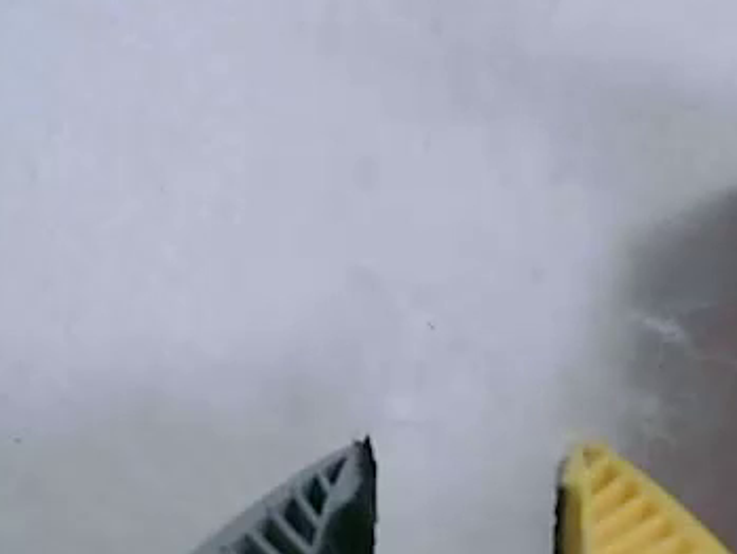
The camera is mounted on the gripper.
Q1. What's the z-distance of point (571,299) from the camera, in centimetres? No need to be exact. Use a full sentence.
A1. Point (571,299) appears at a camera distance of 19 cm.

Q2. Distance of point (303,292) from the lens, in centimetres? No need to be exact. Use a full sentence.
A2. From the lens, point (303,292) is about 19 cm away.

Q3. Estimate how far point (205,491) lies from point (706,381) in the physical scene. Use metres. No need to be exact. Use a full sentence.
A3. The distance from point (706,381) to point (205,491) is 0.10 m.

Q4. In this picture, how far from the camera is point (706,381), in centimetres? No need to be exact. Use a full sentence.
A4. The depth of point (706,381) is 18 cm.

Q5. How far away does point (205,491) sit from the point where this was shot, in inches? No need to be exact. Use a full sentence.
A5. Along the camera's viewing axis, point (205,491) is 7 in out.

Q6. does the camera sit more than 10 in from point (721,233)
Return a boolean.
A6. false

